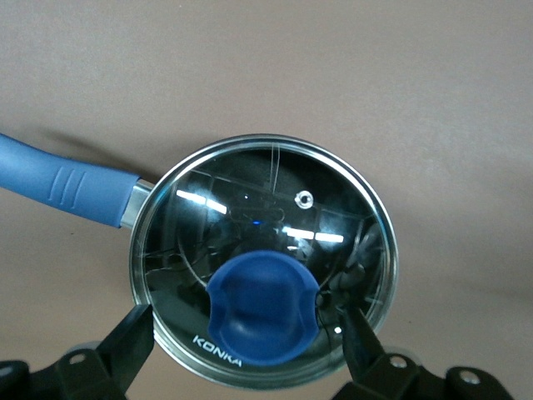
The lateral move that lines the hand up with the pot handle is ten centimetres to the left.
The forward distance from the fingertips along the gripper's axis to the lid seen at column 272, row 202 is three centimetres.
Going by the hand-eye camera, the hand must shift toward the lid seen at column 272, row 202 up.
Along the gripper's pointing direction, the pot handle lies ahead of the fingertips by four centimetres.
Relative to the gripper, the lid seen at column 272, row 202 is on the right.
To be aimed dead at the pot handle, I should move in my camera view up.
